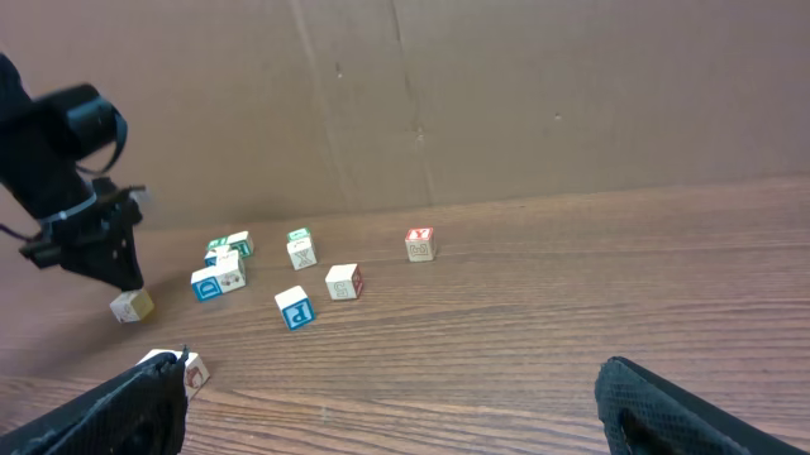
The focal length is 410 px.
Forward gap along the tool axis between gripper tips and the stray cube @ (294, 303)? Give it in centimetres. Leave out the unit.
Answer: 28.3
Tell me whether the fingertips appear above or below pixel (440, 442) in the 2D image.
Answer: above
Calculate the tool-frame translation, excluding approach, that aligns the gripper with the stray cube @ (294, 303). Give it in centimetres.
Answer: left: 11.4, then down: 18.1
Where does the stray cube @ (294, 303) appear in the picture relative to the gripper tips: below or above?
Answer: above
